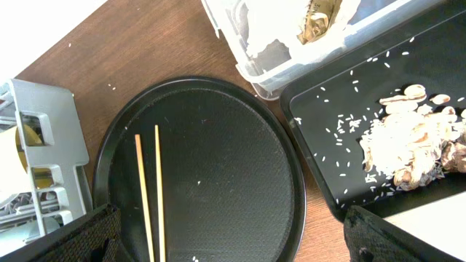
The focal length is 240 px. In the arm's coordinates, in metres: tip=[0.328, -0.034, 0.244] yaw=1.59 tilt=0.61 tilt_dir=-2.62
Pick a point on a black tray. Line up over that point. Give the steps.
Black tray: pixel (235, 193)
Where the gripper would land: (287, 172)
Error right in the picture ≈ -0.077 m
Error up in the picture ≈ -0.035 m
Picture right, in the arm's axes = (cos(yaw), sin(yaw)) = (cos(1.59), sin(1.59)) = (-0.019, 1.000)
Picture up, in the arm's axes = (-sin(yaw), cos(yaw)) = (-1.000, -0.019)
Move = error right × picture right + error up × picture up = -0.077 × (-0.019, 1.000) + (-0.035) × (-1.000, -0.019) = (0.036, -0.076) m
Goal = tip + move = (0.328, -0.034) + (0.036, -0.076) = (0.364, -0.110) m
Length of the move = √(0.036² + (-0.076)²) = 0.084 m
Lined up before the move (within 0.02 m)? 0.084 ≥ 0.02, so no
